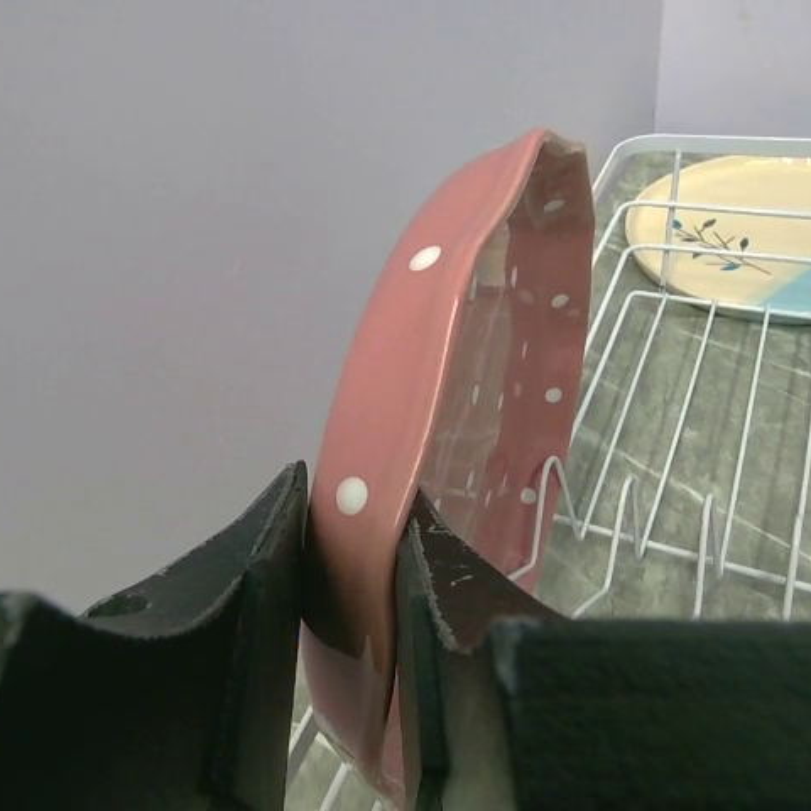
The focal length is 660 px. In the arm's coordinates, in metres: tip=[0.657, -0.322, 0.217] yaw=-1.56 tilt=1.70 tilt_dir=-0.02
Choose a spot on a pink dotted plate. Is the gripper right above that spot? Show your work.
Pink dotted plate: at (406, 429)
Where the gripper would land: (465, 778)
Gap right in the picture ≈ 0.018 m (measured parallel to the ground, though from here the point appears left of the landing spot)
Gap up in the picture ≈ -0.013 m (measured parallel to the ground, though from here the point appears above the landing spot)
Picture right, in the arm's axes = (cos(yaw), sin(yaw)) = (cos(-1.56), sin(-1.56)) = (0.011, -1.000)
Picture up, in the arm's axes = (-sin(yaw), cos(yaw)) = (1.000, 0.011)
Move = gap right · picture right + gap up · picture up = 0.018 · (0.011, -1.000) + (-0.013) · (1.000, 0.011) = (-0.013, -0.018) m
Goal = tip + move = (0.657, -0.322) + (-0.013, -0.018) = (0.644, -0.340) m
Distance to move = √((-0.013)² + (-0.018)²) = 0.022 m
Lined up (within 0.02 m)? 0.022 ≥ 0.02, so no
